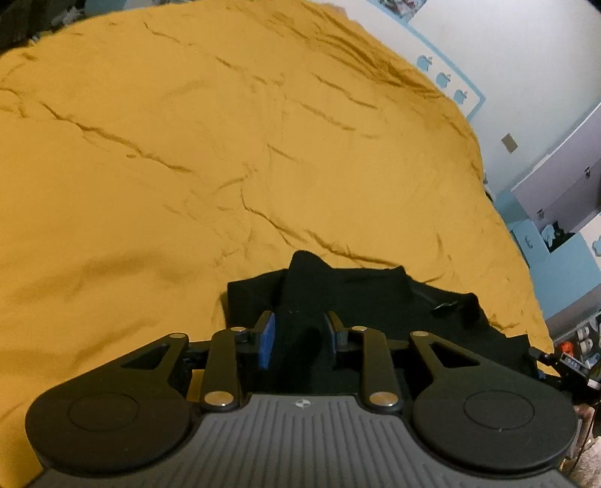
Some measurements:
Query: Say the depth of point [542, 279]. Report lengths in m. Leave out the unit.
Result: 1.407
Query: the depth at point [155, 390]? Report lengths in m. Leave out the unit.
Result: 0.062
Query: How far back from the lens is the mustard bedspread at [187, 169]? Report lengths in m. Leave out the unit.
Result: 0.262
